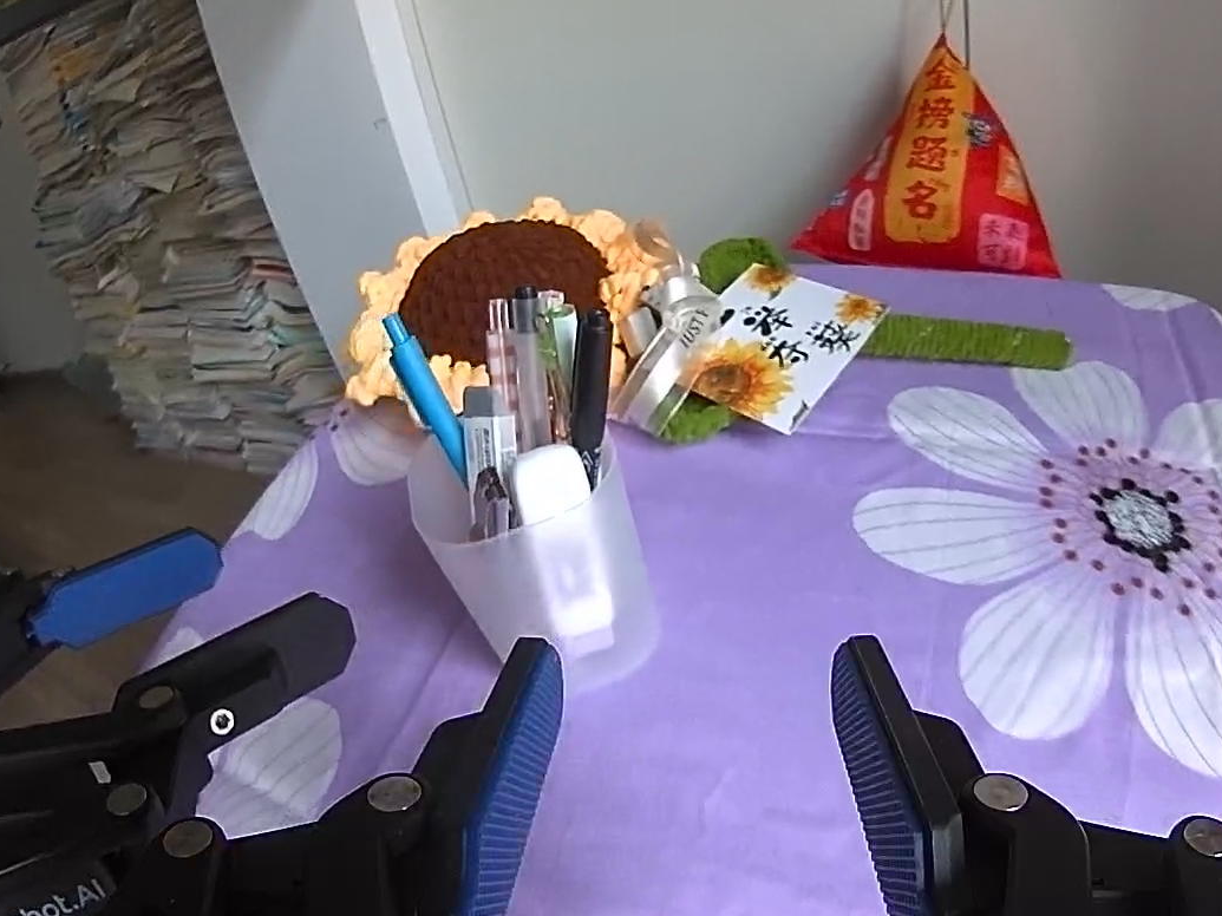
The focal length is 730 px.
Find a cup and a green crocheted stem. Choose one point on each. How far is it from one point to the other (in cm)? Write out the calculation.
Cup: at (564, 578), depth ≈ 22.5 cm
Green crocheted stem: at (932, 339), depth ≈ 37.8 cm
Offset in the image plane ≈ 19.9 cm
Depth offset = 37.8 - 22.5 = 15.3 cm
Straight-line distance = √(offset in the image plane² + depth offset²) = √(19.9² + 15.3²) = 25.1 cm
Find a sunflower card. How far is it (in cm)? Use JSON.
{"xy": [788, 334], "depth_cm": 37.9}
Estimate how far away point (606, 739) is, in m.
0.255
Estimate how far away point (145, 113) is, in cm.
75.1
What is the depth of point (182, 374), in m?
1.155
